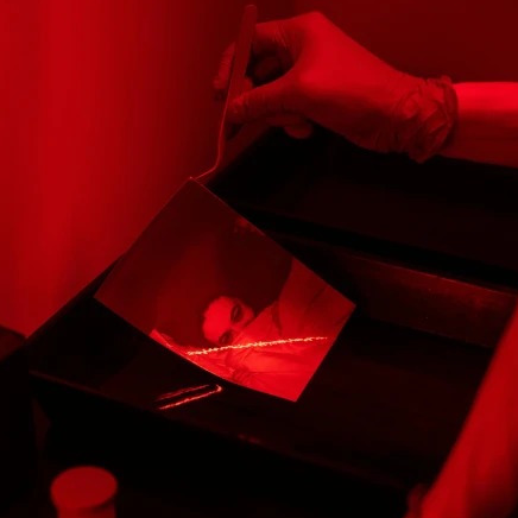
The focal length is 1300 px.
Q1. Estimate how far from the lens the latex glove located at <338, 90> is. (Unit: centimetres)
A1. 88.4

